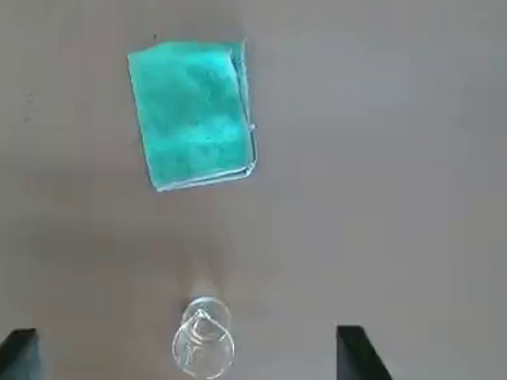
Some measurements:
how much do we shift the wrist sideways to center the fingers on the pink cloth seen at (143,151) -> Not visible.
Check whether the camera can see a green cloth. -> Yes.
